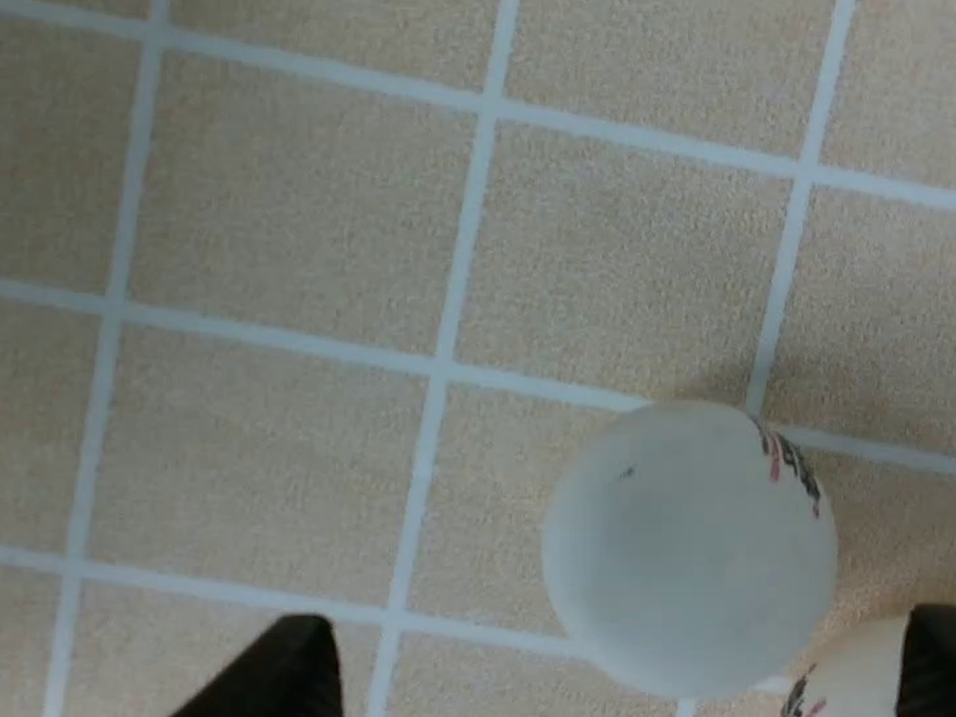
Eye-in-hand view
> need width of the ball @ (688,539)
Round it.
About 4 centimetres across.
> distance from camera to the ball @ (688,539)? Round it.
14 centimetres.
